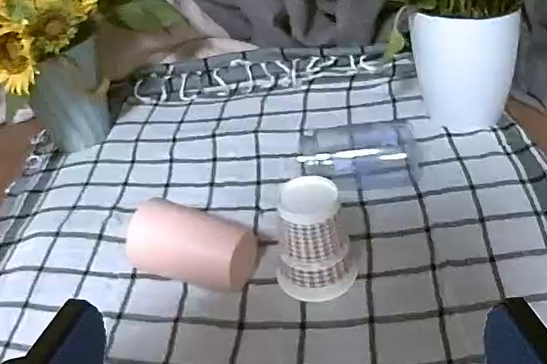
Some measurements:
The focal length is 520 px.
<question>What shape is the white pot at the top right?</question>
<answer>Round, tapering toward the bottom</answer>
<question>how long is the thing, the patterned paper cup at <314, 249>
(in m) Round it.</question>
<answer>roughly 0.11 m</answer>
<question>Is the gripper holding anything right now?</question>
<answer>No, it's holding nothing</answer>
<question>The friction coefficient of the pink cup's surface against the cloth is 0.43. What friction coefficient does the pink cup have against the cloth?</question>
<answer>The pink cup's friction coefficient against the cloth is 0.43.</answer>
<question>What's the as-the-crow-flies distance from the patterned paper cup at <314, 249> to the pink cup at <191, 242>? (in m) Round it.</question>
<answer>roughly 0.11 m</answer>
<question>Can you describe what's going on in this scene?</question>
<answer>A white cloth with a dark checked pattern and a fringed edge is spread out, with a pink cup and a clear container lying on their sides and a patterned paper cup standing upside down. Yellow flowers in a grey-blue vase stand at the left, and a plant in a white pot stands at the right. Dark gripper tips show at the bottom corners.</answer>
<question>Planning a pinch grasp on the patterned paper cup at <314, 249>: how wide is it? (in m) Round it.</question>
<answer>roughly 0.06 m</answer>
